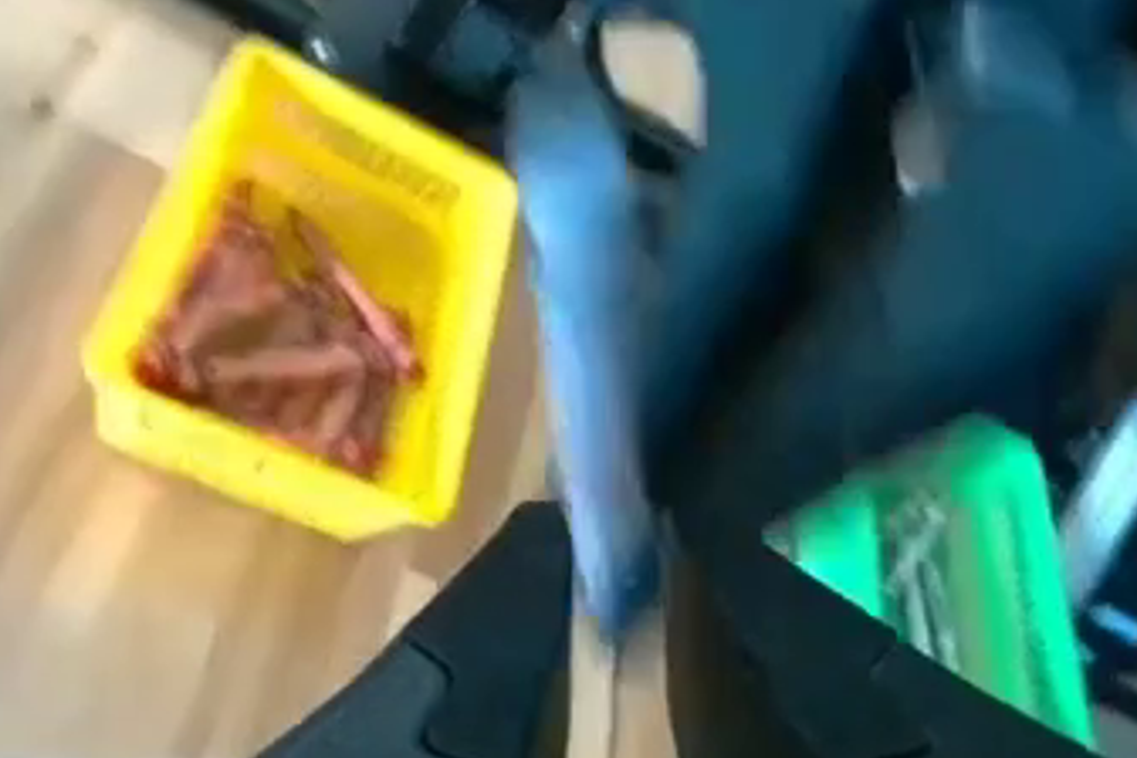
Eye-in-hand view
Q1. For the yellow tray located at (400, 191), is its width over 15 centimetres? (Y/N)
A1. N

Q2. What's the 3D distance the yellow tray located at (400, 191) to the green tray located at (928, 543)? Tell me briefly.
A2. Around 29.2 centimetres, point to point.

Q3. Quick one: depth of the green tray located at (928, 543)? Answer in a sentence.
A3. It's roughly 50.9 centimetres from the lens.

